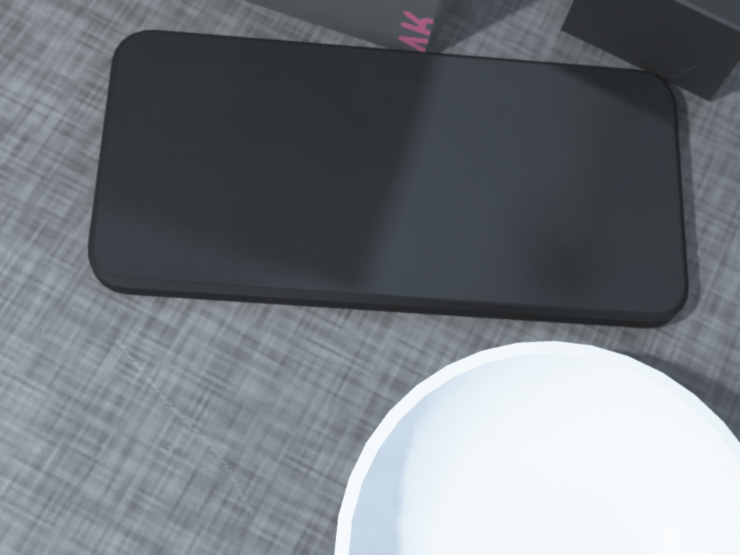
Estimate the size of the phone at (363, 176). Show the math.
Real size ≈ 15.4 cm
Edges: (98, 159), (682, 197)
Size in pixels = √((682 - 98)² + (197 - 159)²) = 585 px
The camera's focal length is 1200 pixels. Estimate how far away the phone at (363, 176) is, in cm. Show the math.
Depth = focal length × real size / size in pixels = 1200 × 15.4 / 585 = 31.6 cm
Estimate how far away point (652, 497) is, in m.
0.289
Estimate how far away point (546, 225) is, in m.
0.312
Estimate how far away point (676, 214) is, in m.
0.317
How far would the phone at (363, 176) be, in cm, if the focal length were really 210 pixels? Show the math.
Depth = focal length × real size / size in pixels = 210 × 15.4 / 585 = 5.5 cm
